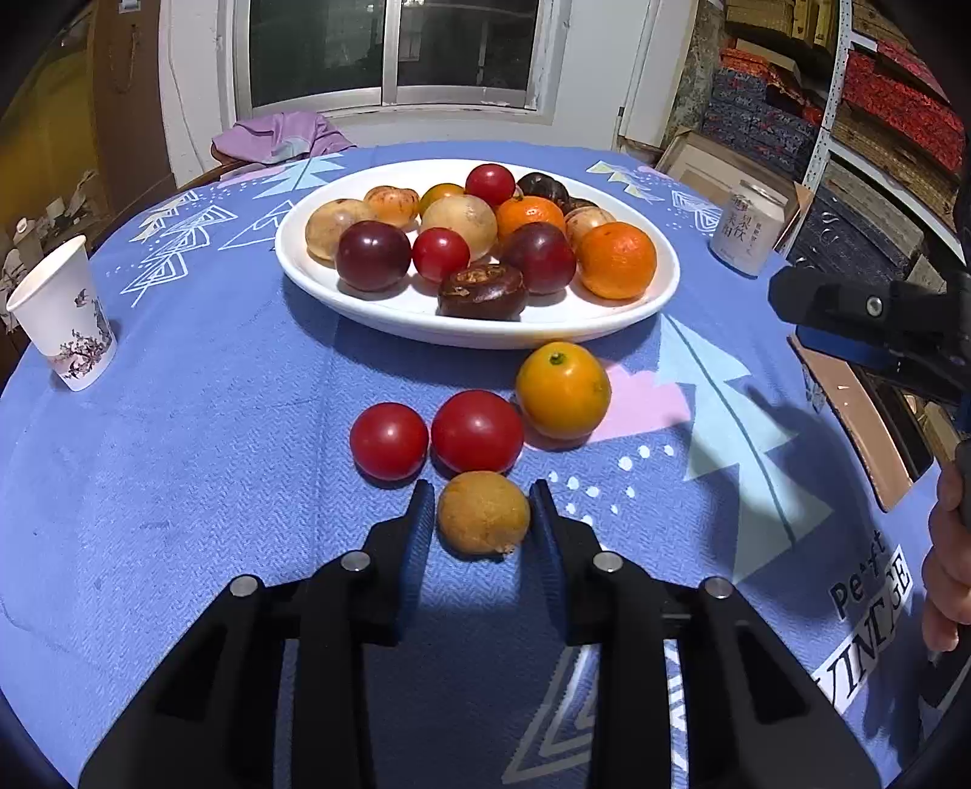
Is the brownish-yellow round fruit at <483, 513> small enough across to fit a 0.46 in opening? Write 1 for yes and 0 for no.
0
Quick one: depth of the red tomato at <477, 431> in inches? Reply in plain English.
4.7 in, roughly.
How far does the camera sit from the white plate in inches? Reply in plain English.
It's roughly 5.3 in from the lens.
